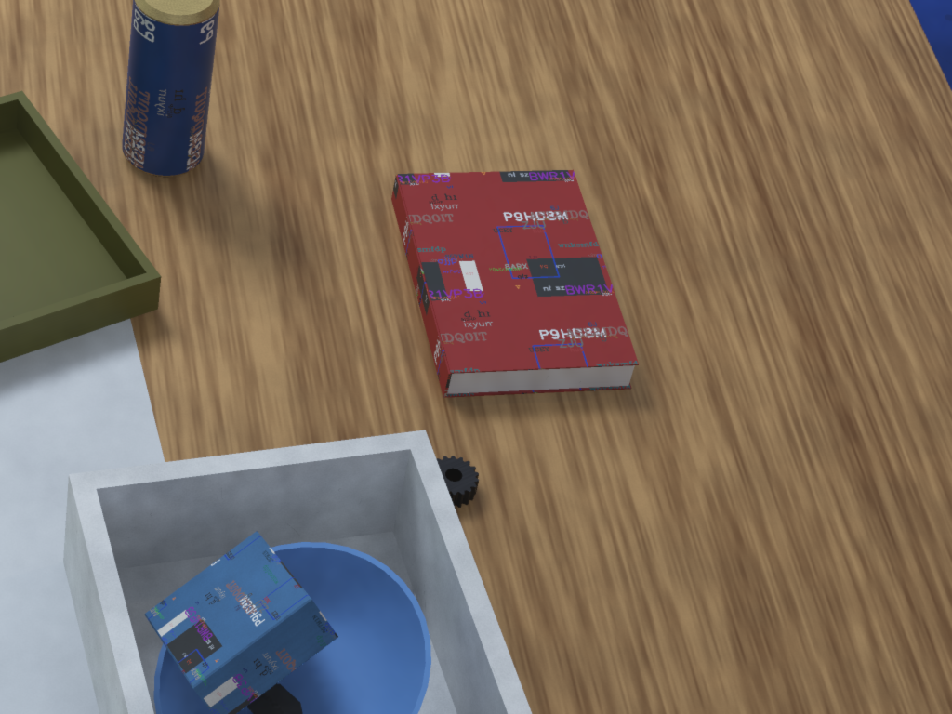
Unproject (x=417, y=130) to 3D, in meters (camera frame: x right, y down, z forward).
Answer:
(-0.039, -0.153, 1.661)

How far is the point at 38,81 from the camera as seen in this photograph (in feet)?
5.360

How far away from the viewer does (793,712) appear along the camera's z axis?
137.3 centimetres

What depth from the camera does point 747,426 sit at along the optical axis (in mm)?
1520

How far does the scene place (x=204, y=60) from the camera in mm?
1528

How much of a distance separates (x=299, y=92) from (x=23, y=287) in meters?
0.270

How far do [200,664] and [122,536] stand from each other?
15.0 cm

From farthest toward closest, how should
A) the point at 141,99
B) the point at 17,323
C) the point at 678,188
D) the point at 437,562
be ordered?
1. the point at 678,188
2. the point at 141,99
3. the point at 17,323
4. the point at 437,562

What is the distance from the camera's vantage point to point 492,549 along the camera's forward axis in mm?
1419

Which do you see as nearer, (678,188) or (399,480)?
(399,480)

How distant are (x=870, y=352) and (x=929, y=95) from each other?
11.01 inches

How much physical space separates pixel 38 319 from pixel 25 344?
0.020 metres

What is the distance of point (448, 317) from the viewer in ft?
4.957

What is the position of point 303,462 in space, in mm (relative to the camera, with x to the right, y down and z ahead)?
(-94, 58, 1340)

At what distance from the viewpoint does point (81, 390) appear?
1.450 m

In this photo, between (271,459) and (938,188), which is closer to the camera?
(271,459)

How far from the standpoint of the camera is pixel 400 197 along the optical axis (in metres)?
1.585
